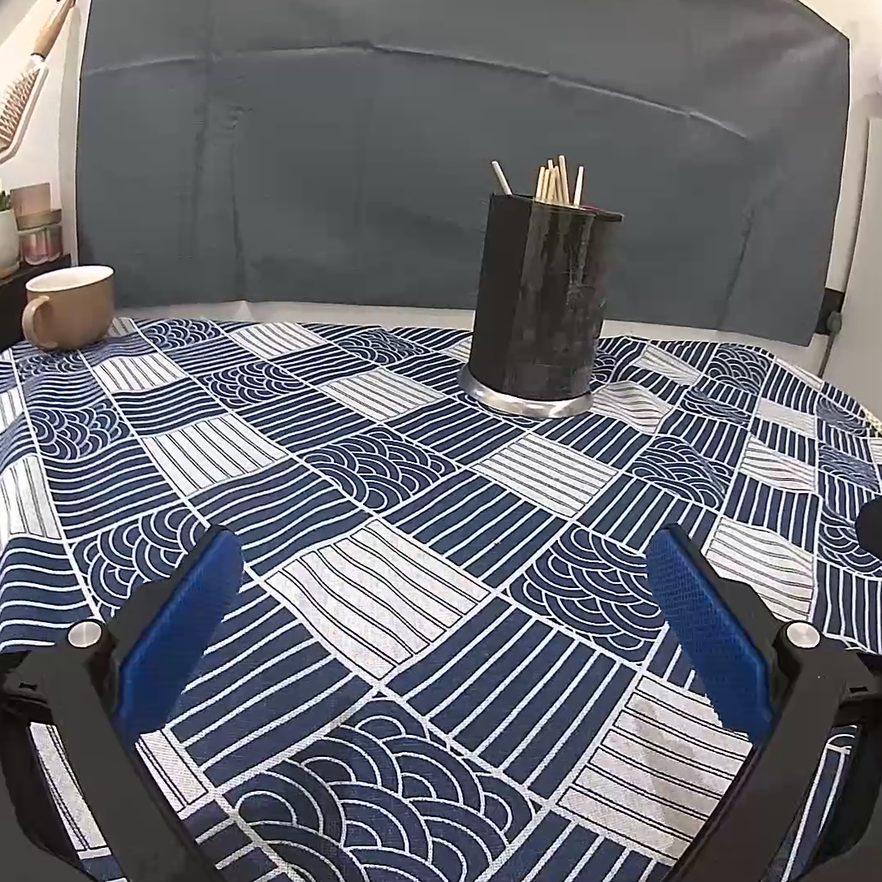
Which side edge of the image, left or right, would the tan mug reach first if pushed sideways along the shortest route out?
Left
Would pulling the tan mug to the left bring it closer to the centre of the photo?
No
